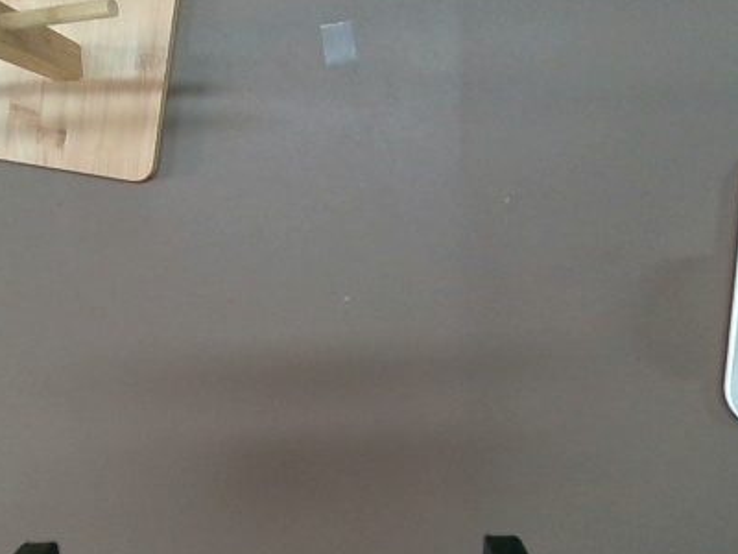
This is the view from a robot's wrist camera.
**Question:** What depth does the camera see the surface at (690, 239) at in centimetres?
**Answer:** That's 56.4 centimeters.

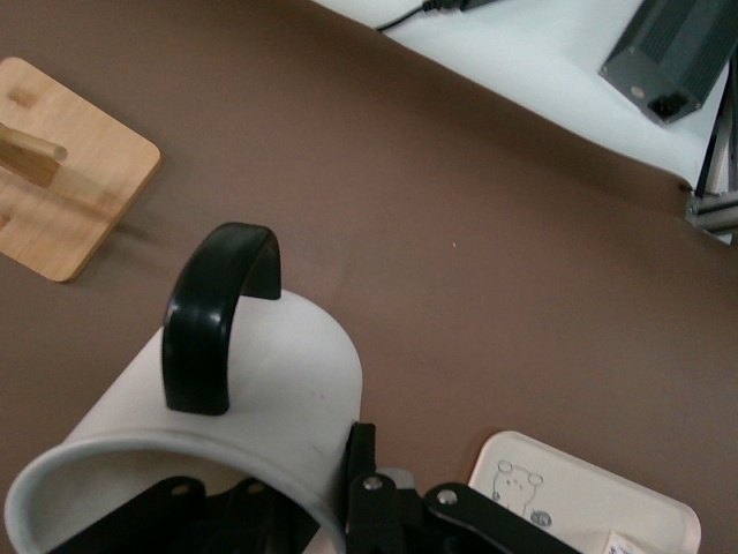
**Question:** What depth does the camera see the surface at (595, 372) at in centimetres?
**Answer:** That's 53.3 centimeters.

